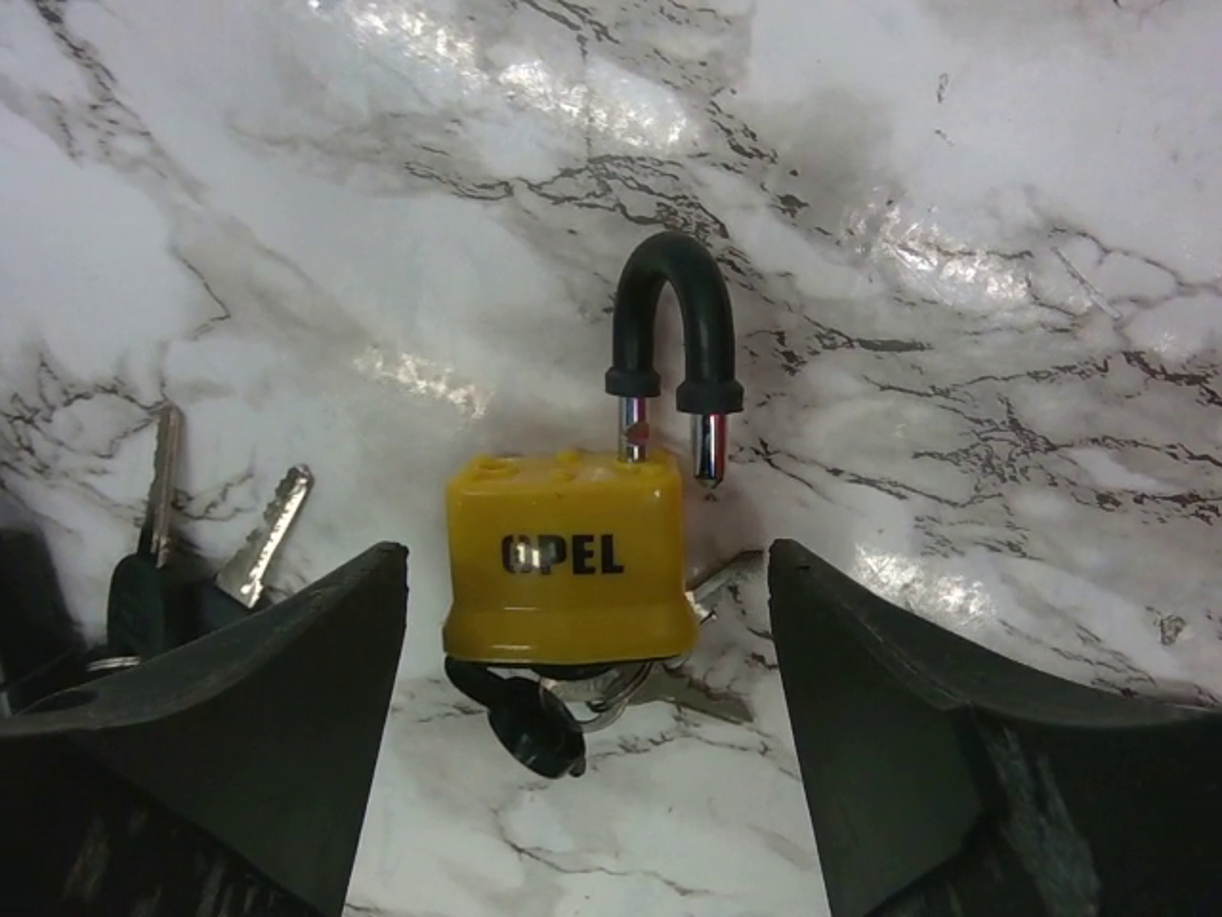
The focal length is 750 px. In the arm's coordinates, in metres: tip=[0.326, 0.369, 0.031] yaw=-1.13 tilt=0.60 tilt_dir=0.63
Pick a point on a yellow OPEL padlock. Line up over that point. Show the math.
Yellow OPEL padlock: pixel (566, 543)
Spot straight below the gripper: (585, 561)
Offset right in the picture ≈ -0.002 m
Offset up in the picture ≈ 0.008 m
Picture right, in the arm's axes = (cos(yaw), sin(yaw)) = (cos(-1.13), sin(-1.13)) = (0.427, -0.904)
Picture up, in the arm's axes = (-sin(yaw), cos(yaw)) = (0.904, 0.427)
Move = offset right · picture right + offset up · picture up = -0.002 · (0.427, -0.904) + 0.008 · (0.904, 0.427) = (0.006, 0.005) m
Goal = tip + move = (0.326, 0.369) + (0.006, 0.005) = (0.332, 0.374) m
Length of the move = √(0.006² + 0.005²) = 0.008 m
Lined up already (within 0.02 m)? 0.008 < 0.02, so yes
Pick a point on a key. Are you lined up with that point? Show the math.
Key: pixel (226, 597)
Spot straight below the gripper: (585, 561)
Offset right in the picture ≈ -0.086 m
Offset up in the picture ≈ -0.017 m
Picture right, in the arm's axes = (cos(yaw), sin(yaw)) = (cos(-1.13), sin(-1.13)) = (0.427, -0.904)
Picture up, in the arm's axes = (-sin(yaw), cos(yaw)) = (0.904, 0.427)
Move = offset right · picture right + offset up · picture up = -0.086 · (0.427, -0.904) + (-0.017) · (0.904, 0.427) = (-0.052, 0.070) m
Goal = tip + move = (0.326, 0.369) + (-0.052, 0.070) = (0.274, 0.439) m
Length of the move = √((-0.052)² + 0.070²) = 0.087 m
Lined up (within 0.02 m)? 0.087 ≥ 0.02, so no
